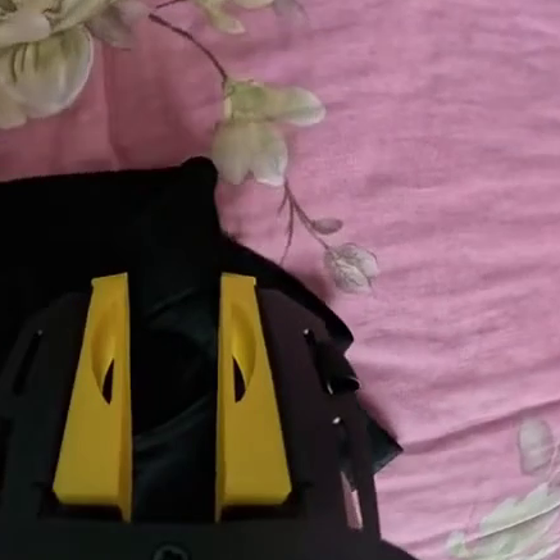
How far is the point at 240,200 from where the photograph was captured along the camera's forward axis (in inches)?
7.73

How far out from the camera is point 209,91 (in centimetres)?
18.9

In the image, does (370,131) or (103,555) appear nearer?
(103,555)

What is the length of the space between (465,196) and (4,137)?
0.30 m

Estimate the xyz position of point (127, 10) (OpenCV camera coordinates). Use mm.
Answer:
(-86, -177, 181)

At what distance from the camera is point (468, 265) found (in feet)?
0.67

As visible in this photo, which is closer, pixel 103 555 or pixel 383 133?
pixel 103 555

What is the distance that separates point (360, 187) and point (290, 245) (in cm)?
5.0

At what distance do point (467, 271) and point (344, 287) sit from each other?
7.6cm

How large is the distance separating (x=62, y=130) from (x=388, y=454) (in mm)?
293

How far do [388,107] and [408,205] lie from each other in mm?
55

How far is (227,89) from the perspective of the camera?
0.19m

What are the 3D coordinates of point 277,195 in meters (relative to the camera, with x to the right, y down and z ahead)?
(0.000, -0.046, 0.197)

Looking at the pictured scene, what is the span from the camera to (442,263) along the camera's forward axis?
0.20 metres

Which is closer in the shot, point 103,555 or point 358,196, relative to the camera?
point 103,555

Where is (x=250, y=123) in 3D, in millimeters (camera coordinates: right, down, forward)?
(-13, -87, 191)

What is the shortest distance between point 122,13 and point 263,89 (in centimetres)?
11.0

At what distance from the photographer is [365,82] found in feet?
0.62

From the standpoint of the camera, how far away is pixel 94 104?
18.7cm

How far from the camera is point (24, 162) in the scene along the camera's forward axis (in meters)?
0.19

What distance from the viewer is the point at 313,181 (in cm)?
19.6
